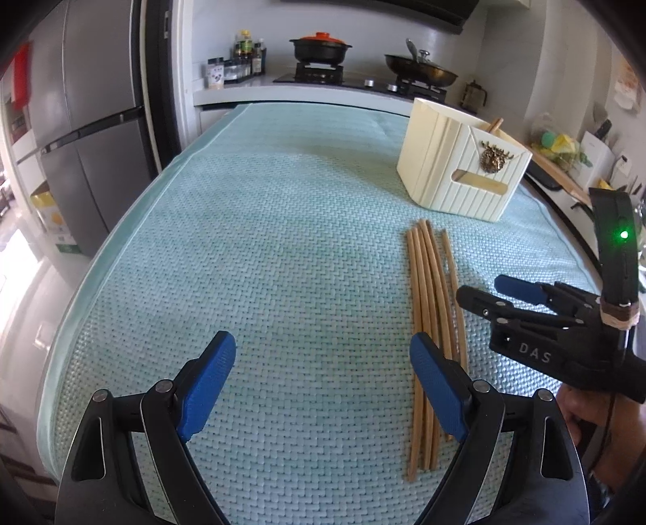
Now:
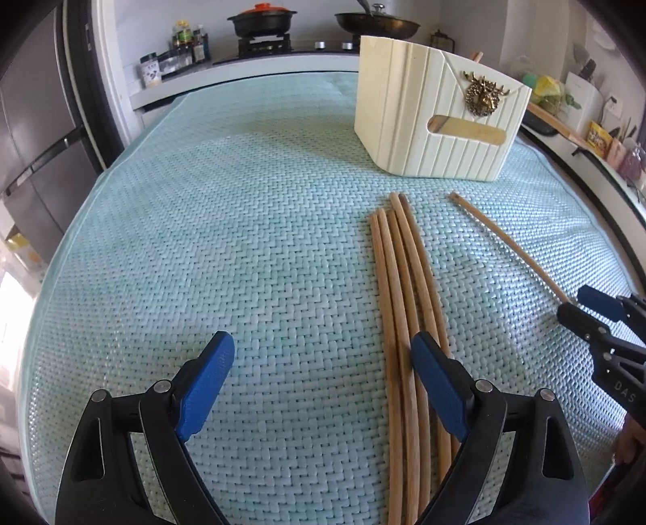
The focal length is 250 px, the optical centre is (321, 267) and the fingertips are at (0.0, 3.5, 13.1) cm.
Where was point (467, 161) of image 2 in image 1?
[476, 204]
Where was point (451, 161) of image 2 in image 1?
[464, 203]
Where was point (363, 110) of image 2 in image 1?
[408, 157]
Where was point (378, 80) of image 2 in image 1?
[423, 138]
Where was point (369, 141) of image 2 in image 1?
[409, 179]
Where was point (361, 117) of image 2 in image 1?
[406, 162]
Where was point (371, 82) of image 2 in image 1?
[417, 139]
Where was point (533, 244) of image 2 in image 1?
[517, 269]
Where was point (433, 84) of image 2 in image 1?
[460, 148]
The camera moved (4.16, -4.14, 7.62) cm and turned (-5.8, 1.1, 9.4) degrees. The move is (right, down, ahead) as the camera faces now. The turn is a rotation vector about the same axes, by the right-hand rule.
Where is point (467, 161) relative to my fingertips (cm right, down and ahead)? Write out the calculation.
Same point in image 1: (476, 204)
Lens distortion: too large to triangulate
Depth ~ 19.8 cm
Right of the camera ~ 14.4 cm
Down from the camera ~ -10.3 cm
Offset = (right, down, depth) - fingertips = (14.4, -10.3, 19.8) - (0.0, 3.5, 13.1) = (14.4, -13.8, 6.7) cm
Is that point where the fingertips would close? no
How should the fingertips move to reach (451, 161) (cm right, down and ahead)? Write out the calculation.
Same point in image 1: (464, 203)
Lens distortion: too large to triangulate
Depth ~ 19.8 cm
Right of the camera ~ 12.3 cm
Down from the camera ~ -10.0 cm
Offset = (right, down, depth) - fingertips = (12.3, -10.0, 19.8) - (0.0, 3.5, 13.1) = (12.3, -13.5, 6.7) cm
Is that point where the fingertips would close? no
